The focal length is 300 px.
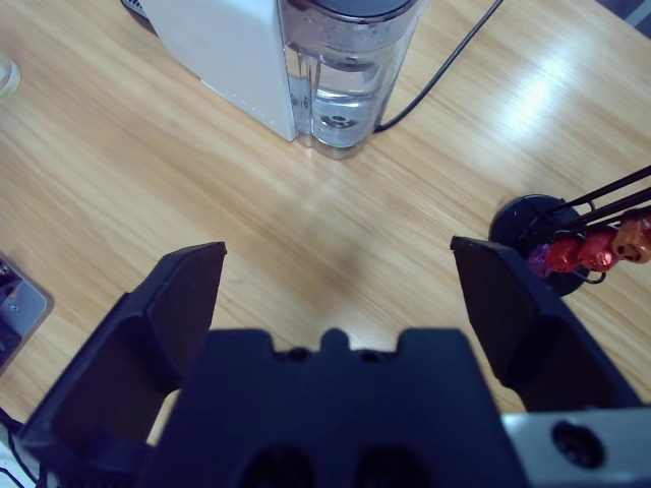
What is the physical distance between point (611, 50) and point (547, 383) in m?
0.520

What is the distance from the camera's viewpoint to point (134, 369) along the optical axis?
0.236 feet

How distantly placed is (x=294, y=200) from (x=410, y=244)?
130 millimetres

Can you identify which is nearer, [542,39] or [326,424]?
[326,424]

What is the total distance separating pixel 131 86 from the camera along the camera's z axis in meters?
0.329

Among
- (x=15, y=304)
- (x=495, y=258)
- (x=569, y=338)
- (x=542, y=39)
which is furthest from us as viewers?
(x=542, y=39)

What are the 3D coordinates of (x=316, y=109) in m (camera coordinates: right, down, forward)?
(-0.014, -0.128, 0.258)

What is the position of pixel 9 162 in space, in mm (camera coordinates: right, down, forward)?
(-346, -103, 308)

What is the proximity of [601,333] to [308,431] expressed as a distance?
1.298 feet

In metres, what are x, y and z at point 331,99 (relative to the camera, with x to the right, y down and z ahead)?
(-0.002, -0.126, 0.237)

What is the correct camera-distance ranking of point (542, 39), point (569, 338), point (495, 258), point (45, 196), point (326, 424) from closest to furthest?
1. point (326, 424)
2. point (569, 338)
3. point (495, 258)
4. point (45, 196)
5. point (542, 39)

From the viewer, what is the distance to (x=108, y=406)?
0.063 metres

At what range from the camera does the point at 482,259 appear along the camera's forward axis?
0.099 meters

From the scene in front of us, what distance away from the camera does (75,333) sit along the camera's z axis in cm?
28.4

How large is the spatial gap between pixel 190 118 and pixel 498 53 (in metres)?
0.367

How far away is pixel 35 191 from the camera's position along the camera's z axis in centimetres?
30.5

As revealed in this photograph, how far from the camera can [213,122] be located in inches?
12.87

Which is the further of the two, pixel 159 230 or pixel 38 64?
pixel 38 64

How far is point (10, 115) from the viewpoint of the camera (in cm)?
31.7

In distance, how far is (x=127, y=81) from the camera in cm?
33.0

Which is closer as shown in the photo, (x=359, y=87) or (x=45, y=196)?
(x=359, y=87)

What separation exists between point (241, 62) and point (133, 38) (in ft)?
0.668

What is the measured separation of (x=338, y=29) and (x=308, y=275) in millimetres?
201
